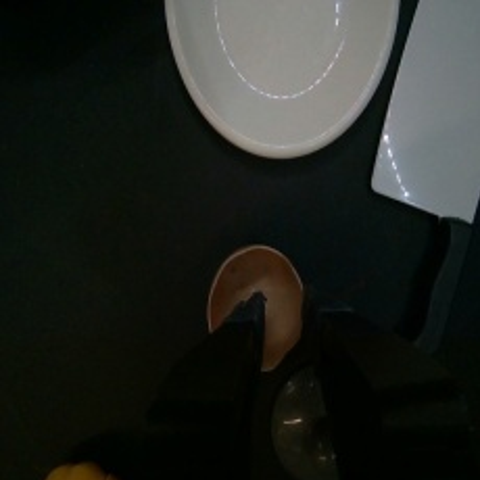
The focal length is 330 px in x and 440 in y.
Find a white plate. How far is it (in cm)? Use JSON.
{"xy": [284, 76], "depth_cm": 15.3}
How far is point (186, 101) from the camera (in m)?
0.16
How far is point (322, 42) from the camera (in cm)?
15.1
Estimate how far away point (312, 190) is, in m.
0.16
